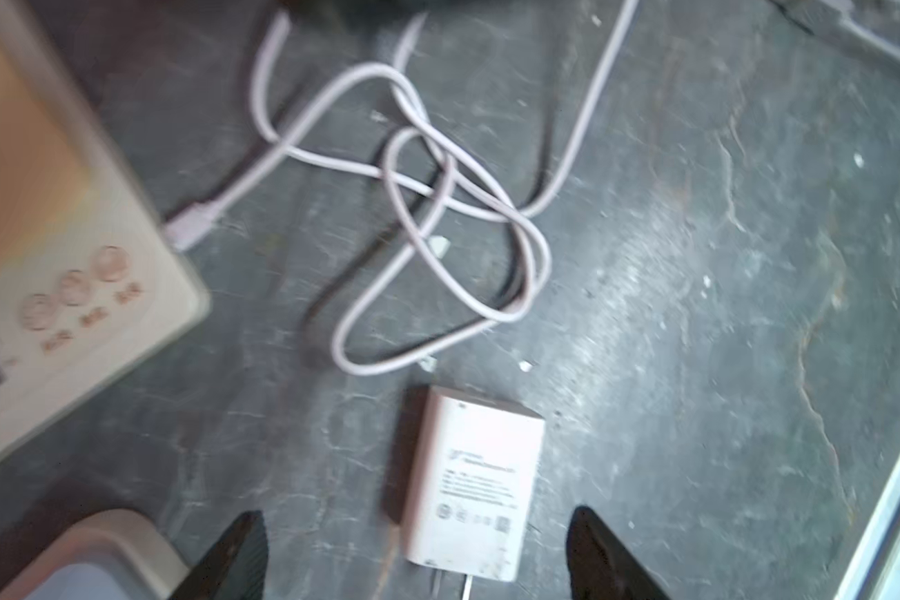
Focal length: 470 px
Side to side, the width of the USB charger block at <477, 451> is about 1.8 in.
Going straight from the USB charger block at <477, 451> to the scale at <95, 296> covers 6.0 in.
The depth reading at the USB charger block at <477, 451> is 7.0 in.
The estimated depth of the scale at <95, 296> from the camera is 6.7 in.
